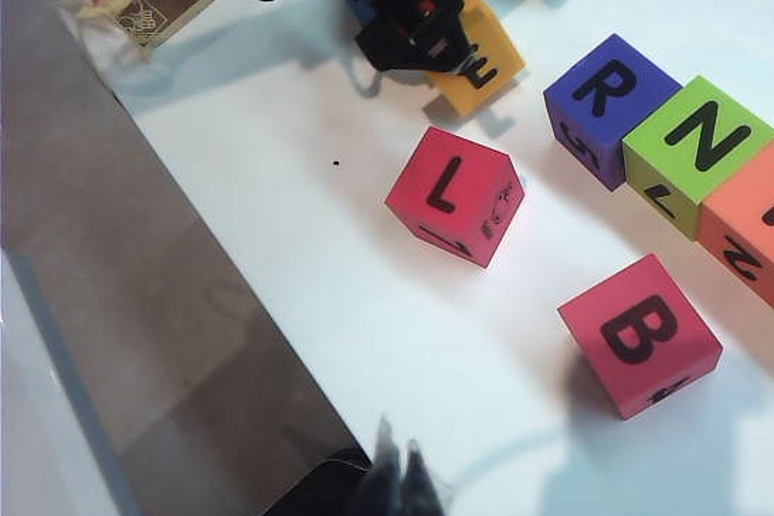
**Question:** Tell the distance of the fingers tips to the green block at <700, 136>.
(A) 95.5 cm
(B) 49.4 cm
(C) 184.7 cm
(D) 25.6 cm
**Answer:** (D)

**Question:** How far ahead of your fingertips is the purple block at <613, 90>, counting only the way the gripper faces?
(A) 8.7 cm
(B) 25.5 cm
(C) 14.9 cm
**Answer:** (B)

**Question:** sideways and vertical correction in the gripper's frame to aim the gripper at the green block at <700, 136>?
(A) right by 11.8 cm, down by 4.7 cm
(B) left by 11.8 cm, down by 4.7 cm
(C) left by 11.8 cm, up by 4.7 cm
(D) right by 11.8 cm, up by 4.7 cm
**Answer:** (A)

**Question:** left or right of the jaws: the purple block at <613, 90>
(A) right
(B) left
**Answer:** (A)

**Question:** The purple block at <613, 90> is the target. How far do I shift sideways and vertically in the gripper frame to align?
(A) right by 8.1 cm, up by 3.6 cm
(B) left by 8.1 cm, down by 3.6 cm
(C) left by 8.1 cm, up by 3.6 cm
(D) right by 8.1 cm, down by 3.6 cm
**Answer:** (D)

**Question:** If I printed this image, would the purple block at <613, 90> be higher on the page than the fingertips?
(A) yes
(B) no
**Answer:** (A)

